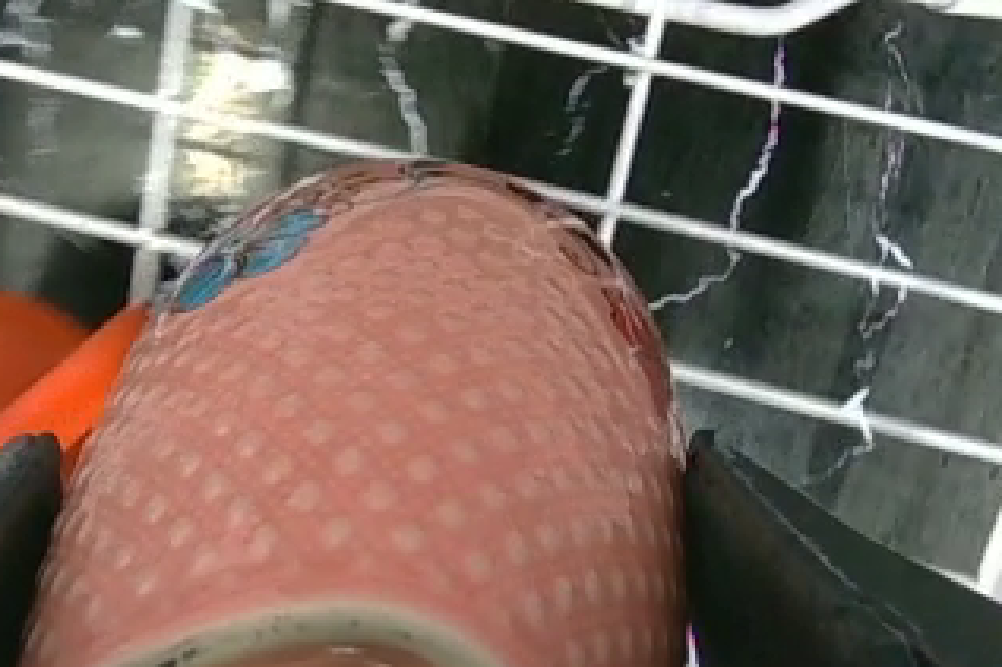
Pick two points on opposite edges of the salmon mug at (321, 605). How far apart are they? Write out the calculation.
Actual size ≈ 6.1 cm
Opposite edges: (36, 605), (684, 605)
Apparent size = 684 - 36 = 648 px
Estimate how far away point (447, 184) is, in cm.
15.6
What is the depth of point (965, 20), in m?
0.24
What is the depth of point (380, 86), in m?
0.27
